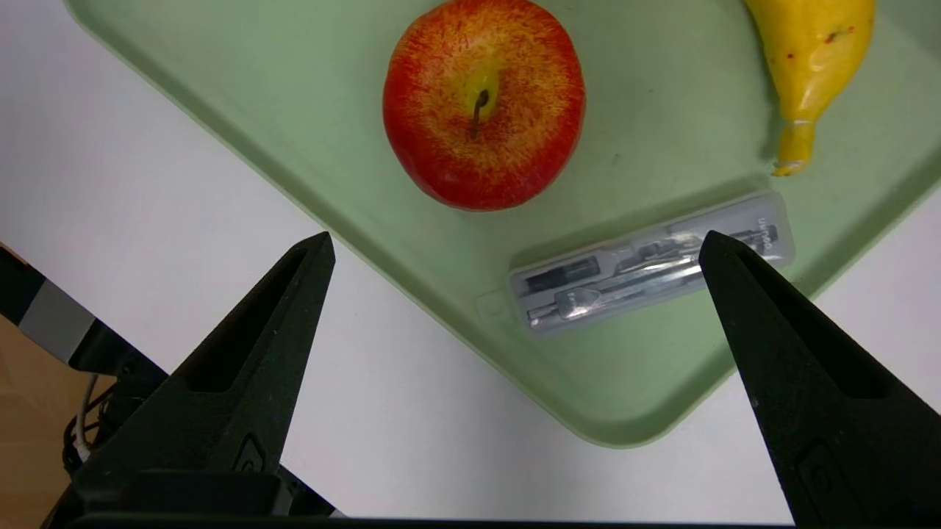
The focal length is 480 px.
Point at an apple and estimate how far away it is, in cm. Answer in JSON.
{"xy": [485, 83], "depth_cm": 16.3}
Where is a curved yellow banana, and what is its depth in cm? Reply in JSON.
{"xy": [814, 30], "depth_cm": 17.6}
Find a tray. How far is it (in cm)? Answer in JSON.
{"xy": [269, 67], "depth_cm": 23.6}
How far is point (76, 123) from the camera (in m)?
0.26
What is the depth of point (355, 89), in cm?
23.3
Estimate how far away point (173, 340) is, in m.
0.28
